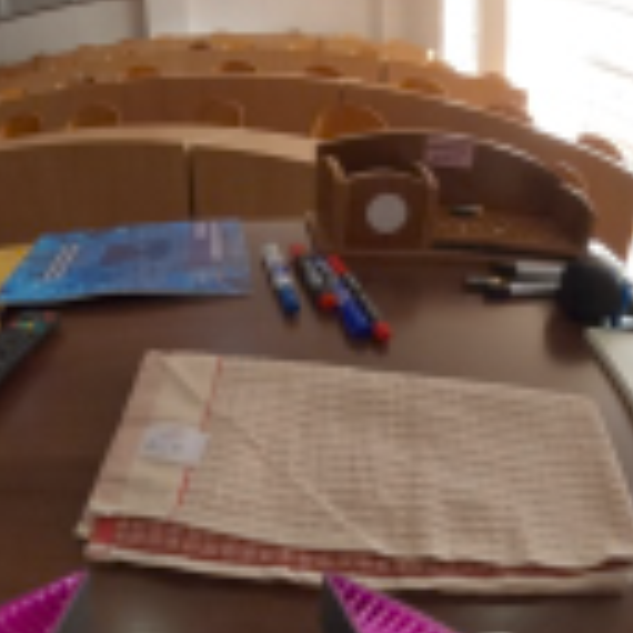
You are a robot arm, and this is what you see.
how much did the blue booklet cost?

Can't tell from the photo, since no price for the booklet is readable.

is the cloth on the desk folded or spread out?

folded

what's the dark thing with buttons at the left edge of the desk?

a remote control

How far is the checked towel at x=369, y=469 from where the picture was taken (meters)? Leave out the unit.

0.30

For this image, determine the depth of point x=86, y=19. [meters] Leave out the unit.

5.32

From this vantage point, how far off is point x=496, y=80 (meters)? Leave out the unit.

3.43

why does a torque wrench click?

It clicks to signal that the set torque has been reached, so you don't overtighten the fastener.

